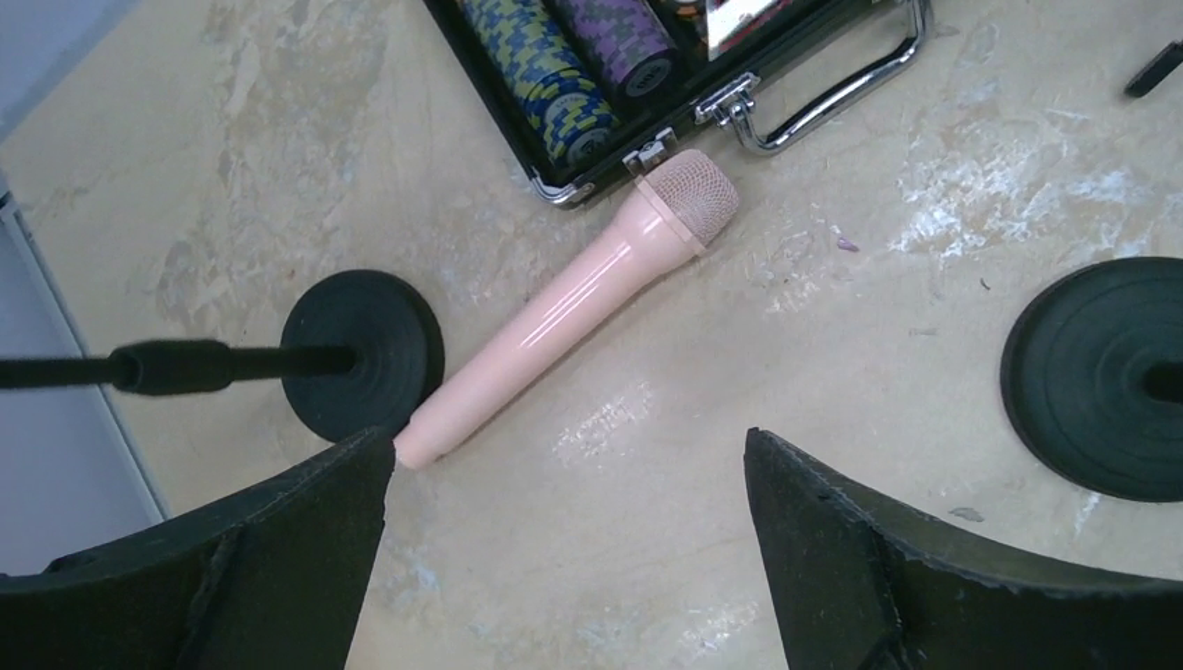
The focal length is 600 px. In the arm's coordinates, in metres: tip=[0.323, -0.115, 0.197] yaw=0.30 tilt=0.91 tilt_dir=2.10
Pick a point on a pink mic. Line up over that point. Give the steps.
Pink mic: at (680, 208)
Going straight down, the gripper lands at: (678, 396)
Offset right in the picture ≈ 0.008 m
Offset up in the picture ≈ 0.090 m
Picture right, in the arm's axes = (cos(yaw), sin(yaw)) = (cos(0.30), sin(0.30)) = (0.955, 0.296)
Picture up, in the arm's axes = (-sin(yaw), cos(yaw)) = (-0.296, 0.955)
Move = offset right × picture right + offset up × picture up = 0.008 × (0.955, 0.296) + 0.090 × (-0.296, 0.955) = (-0.019, 0.088) m
Target = tip + move = (0.323, -0.115) + (-0.019, 0.088) = (0.304, -0.027) m
Distance to move = √((-0.019)² + 0.088²) = 0.090 m
Lined up before moving (within 0.02 m)? 0.090 ≥ 0.02, so no
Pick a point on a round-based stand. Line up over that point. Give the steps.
Round-based stand: at (1094, 342)
Going straight down, the gripper lands at: (678, 396)
Offset right in the picture ≈ 0.189 m
Offset up in the picture ≈ 0.028 m
Picture right, in the arm's axes = (cos(yaw), sin(yaw)) = (cos(0.30), sin(0.30)) = (0.955, 0.296)
Picture up, in the arm's axes = (-sin(yaw), cos(yaw)) = (-0.296, 0.955)
Move = offset right × picture right + offset up × picture up = 0.189 × (0.955, 0.296) + 0.028 × (-0.296, 0.955) = (0.172, 0.083) m
Target = tip + move = (0.323, -0.115) + (0.172, 0.083) = (0.495, -0.032) m
Distance to move = √(0.172² + 0.083²) = 0.191 m
Lined up before moving (within 0.02 m)? 0.191 ≥ 0.02, so no
